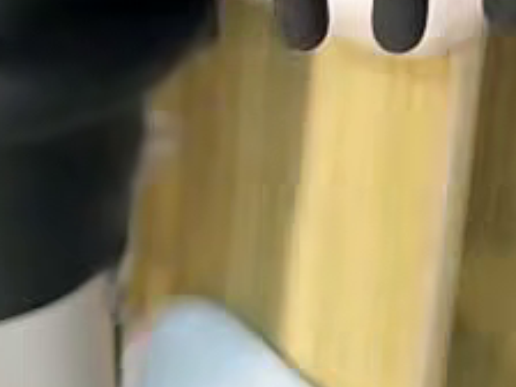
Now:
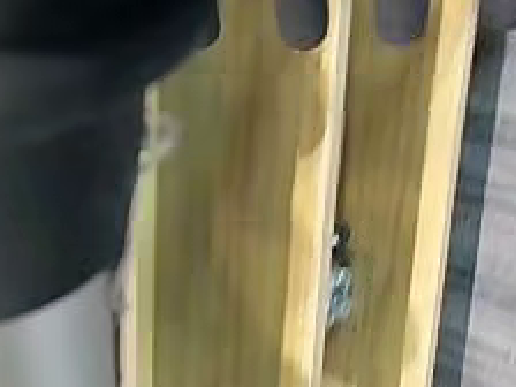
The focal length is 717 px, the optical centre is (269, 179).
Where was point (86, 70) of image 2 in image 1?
on the gripper
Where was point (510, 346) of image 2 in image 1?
out of view
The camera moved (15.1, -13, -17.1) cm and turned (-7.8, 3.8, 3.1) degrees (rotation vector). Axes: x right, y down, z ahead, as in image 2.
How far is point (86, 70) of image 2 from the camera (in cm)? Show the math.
Same point in image 1: it moves with the camera, so can't triangulate
Depth by eye ≈ 5.0 cm
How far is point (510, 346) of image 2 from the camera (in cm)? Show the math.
Same point in image 1: out of view, so can't triangulate
Depth by eye ≈ 77.1 cm
